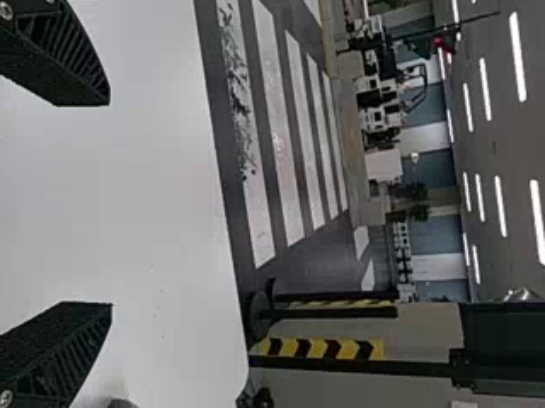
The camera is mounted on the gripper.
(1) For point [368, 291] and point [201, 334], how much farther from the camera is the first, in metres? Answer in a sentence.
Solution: Along the optical axis, point [368, 291] is offset behind point [201, 334] by 2.09 meters.
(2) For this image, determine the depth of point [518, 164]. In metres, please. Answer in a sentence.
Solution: The distance from the camera to point [518, 164] is 6.24 meters.
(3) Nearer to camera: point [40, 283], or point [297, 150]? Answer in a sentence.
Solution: In this photo, of point [40, 283] and point [297, 150], the one closer to the camera is point [40, 283].
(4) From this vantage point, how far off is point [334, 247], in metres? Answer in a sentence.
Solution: By my estimate, point [334, 247] is 5.10 meters from the camera.
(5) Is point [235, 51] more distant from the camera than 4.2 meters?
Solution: Nope.
